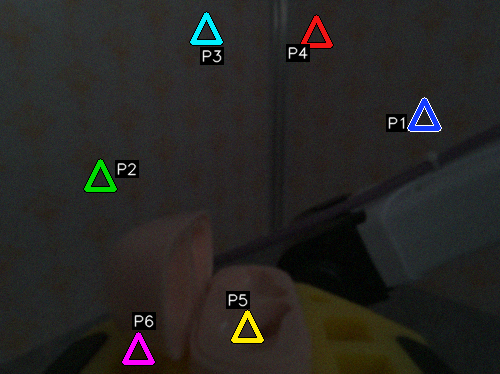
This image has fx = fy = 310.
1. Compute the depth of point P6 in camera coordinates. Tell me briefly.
The camera is 61 millimetres from point P6.
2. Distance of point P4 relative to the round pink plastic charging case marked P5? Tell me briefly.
They're about 791 millimetres apart.
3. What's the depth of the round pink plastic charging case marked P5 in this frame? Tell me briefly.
64 millimetres.
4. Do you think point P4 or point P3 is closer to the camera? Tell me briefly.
That would be point P3.
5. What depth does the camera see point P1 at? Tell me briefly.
611 millimetres from the camera.
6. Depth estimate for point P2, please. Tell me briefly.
Depth: 515 millimetres.
